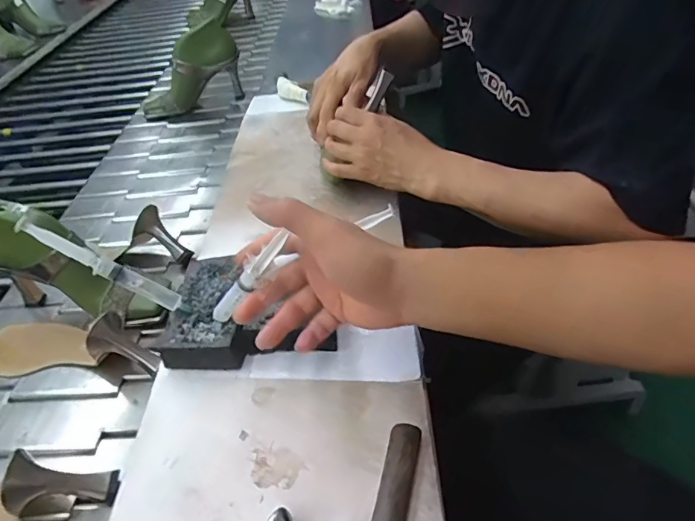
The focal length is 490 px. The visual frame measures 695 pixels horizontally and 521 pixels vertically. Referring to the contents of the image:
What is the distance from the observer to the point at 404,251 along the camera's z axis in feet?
1.160

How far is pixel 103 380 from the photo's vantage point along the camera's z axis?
0.551 meters

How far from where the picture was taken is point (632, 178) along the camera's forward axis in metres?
0.478

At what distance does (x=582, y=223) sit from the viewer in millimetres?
515

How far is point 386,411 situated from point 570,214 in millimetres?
287

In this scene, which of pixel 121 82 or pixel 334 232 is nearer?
pixel 334 232

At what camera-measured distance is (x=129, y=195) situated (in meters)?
0.841

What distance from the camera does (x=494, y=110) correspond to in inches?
26.96

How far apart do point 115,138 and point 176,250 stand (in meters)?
0.494

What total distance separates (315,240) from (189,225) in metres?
0.469

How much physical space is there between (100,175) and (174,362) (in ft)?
1.948

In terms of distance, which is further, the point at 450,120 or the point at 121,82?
the point at 121,82

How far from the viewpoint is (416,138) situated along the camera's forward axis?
58.1 centimetres

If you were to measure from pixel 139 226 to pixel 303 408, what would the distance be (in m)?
0.391

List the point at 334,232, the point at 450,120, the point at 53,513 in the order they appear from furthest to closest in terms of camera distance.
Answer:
the point at 450,120 > the point at 53,513 > the point at 334,232

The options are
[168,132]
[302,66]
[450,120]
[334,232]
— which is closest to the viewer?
[334,232]

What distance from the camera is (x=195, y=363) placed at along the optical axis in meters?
0.461

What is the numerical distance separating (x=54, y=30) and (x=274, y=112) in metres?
1.149

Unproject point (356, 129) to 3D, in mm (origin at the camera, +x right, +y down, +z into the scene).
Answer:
(11, -159, 590)

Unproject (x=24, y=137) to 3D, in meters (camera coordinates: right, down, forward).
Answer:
(-0.726, -0.277, 1.090)

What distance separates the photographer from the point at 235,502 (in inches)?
14.71

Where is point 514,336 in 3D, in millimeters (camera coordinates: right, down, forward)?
(126, 58, 368)

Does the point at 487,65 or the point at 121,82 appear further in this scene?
the point at 121,82
